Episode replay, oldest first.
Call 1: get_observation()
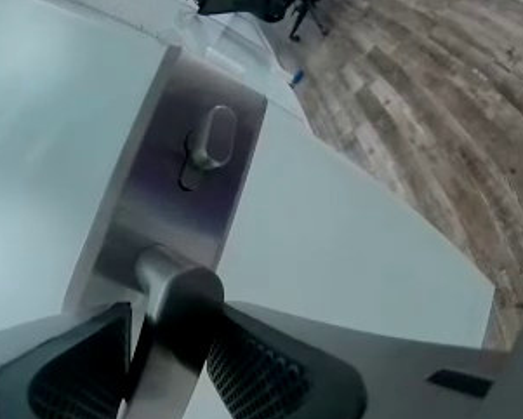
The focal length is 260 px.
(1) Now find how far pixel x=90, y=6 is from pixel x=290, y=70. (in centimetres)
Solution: about 170 centimetres
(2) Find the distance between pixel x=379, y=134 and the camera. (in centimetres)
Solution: about 126 centimetres
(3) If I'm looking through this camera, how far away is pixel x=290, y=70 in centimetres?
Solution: about 218 centimetres
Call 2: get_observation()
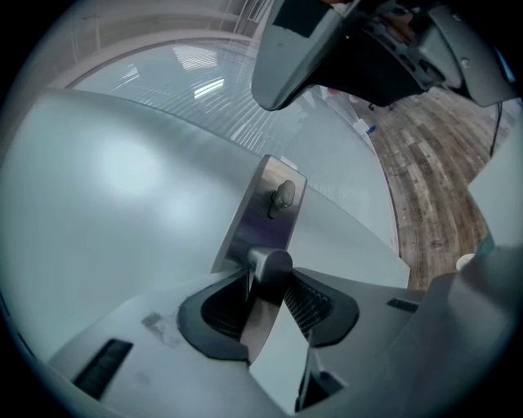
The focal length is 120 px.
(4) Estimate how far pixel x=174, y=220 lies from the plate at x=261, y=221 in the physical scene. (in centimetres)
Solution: about 15 centimetres
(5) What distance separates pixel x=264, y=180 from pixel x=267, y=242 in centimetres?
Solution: about 6 centimetres
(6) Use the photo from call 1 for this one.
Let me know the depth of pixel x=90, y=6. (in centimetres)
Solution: about 89 centimetres
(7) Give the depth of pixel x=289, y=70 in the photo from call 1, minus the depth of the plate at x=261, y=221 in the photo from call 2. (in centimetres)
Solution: 209 centimetres
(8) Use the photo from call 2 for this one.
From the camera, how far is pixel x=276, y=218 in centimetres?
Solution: about 12 centimetres
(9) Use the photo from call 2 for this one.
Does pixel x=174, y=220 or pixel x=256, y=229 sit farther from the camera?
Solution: pixel x=174, y=220
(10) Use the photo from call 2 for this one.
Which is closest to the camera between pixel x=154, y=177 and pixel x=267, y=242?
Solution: pixel x=267, y=242
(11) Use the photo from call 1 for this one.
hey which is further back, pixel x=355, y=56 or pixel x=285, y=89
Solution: pixel x=285, y=89
